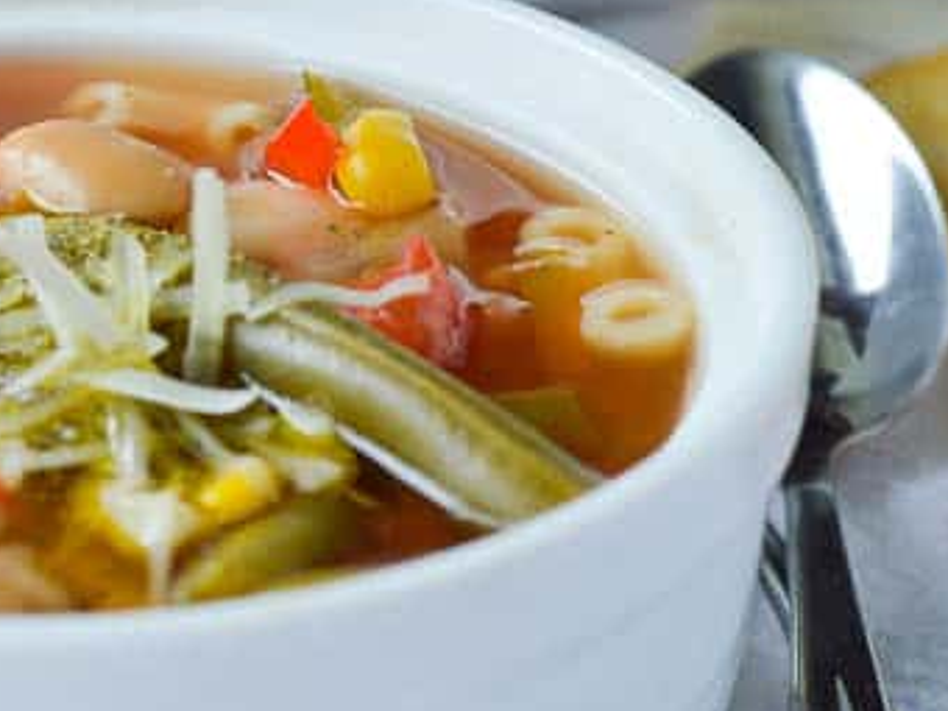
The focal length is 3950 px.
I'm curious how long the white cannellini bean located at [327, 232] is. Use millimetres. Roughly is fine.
Somewhere around 21 mm.
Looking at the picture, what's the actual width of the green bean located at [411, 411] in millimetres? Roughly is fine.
I'd estimate 7 mm.
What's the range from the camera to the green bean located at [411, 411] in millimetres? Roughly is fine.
It's roughly 312 mm from the lens.
